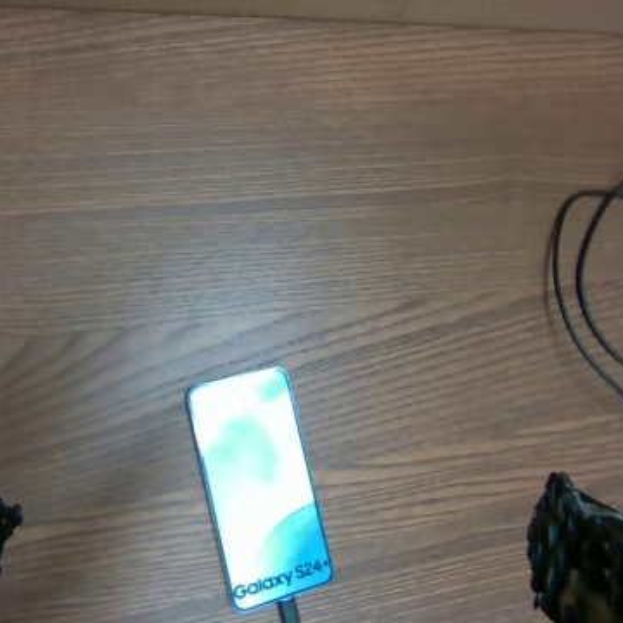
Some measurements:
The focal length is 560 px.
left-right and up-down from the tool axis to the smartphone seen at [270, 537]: Left 0.1 in, then down 9.6 in.
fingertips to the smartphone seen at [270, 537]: 12.8 in.
